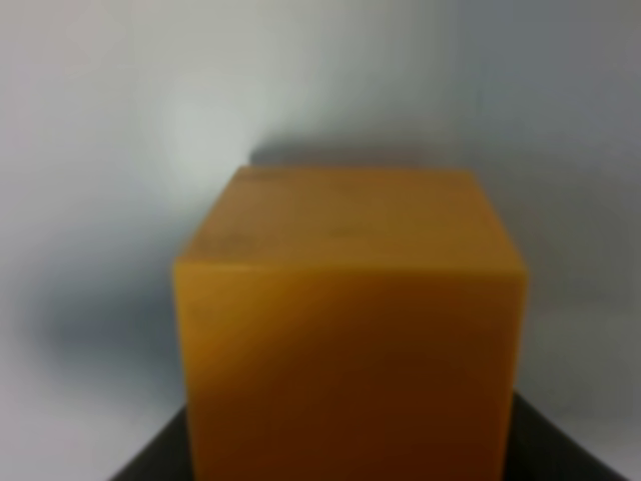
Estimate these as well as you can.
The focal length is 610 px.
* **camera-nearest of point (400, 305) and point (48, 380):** Point (400, 305)
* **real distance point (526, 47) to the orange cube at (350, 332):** 6.1 centimetres
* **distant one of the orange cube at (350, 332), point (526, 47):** Point (526, 47)
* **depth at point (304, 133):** 11.6 centimetres
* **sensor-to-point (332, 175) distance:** 11.0 centimetres
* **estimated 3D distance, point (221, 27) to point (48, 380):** 8.3 centimetres
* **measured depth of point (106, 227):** 12.3 centimetres
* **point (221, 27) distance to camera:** 11.0 centimetres
